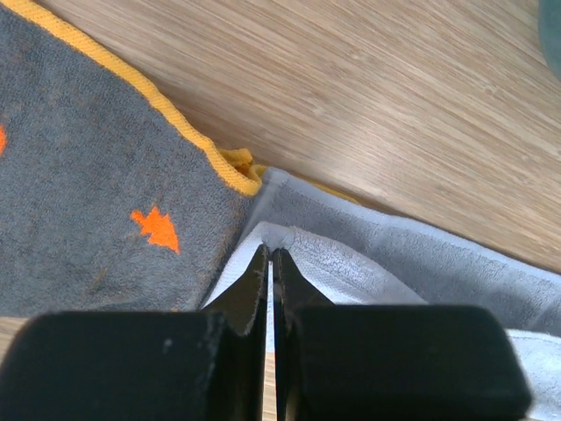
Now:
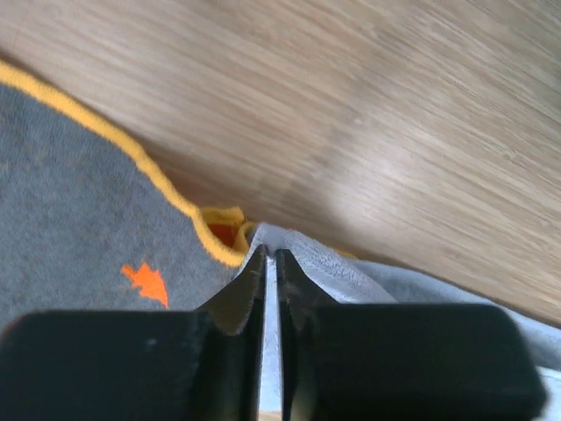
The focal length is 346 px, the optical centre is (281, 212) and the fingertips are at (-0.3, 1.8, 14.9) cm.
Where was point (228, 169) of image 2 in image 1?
[234, 106]
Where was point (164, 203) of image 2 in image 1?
[177, 139]
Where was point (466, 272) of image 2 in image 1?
[456, 209]
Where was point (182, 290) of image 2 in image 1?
[195, 228]
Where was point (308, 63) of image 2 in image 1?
[310, 0]
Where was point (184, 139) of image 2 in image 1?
[193, 75]
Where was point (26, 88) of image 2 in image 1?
[44, 23]
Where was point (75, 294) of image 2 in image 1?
[83, 244]
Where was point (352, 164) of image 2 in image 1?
[350, 99]
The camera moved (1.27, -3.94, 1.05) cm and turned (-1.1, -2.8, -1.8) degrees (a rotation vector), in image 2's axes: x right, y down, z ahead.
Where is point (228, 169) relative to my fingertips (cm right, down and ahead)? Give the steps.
Same point in image 1: (234, 106)
Lens distortion: small
Corrected for the turn = (234, 106) rotated by (1.1, 2.8, 1.8) degrees = (254, 98)
Parallax in y = 98 - 169 = -71 px
Pixels from centre = 98 - 212 = -114 px
Depth = (focal length * move down - pixels from centre * move ahead) / parallax = (346 * (-3.94) - (-114) * 1.05) / (-71) = (-1363.24 - (-119.7)) / (-71) = -1243.54 / (-71) = 17.5 cm
Right of the camera = (x - centre x) * depth / focal length = (228 - 281) * 17.5 / 346 = -2.7 cm
Down from the camera = (y - centre y) * depth / focal length = (169 - 212) * 17.5 / 346 = -2.2 cm
Offset = (right, down, depth) - fingertips = (-2.7, -2.2, 17.5) - (-0.3, 1.8, 14.9) = (-2.4, -4.0, 2.6) cm
Between the fingers? no
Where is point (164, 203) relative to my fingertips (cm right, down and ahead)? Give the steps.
Same point in image 1: (177, 139)
Lens distortion: small
Corrected for the turn = (177, 139) rotated by (1.1, 2.8, 1.8) degrees = (197, 130)
Parallax in y = 130 - 203 = -73 px
Pixels from centre = 130 - 212 = -82 px
Depth = (focal length * move down - pixels from centre * move ahead) / parallax = (346 * (-3.94) - (-82) * 1.05) / (-73) = (-1363.24 - (-86.1)) / (-73) = -1277.14 / (-73) = 17.5 cm
Right of the camera = (x - centre x) * depth / focal length = (164 - 281) * 17.5 / 346 = -5.9 cm
Down from the camera = (y - centre y) * depth / focal length = (203 - 212) * 17.5 / 346 = -0.5 cm
Offset = (right, down, depth) - fingertips = (-5.9, -0.5, 17.5) - (-0.3, 1.8, 14.9) = (-5.6, -2.3, 2.6) cm
Between the fingers? no
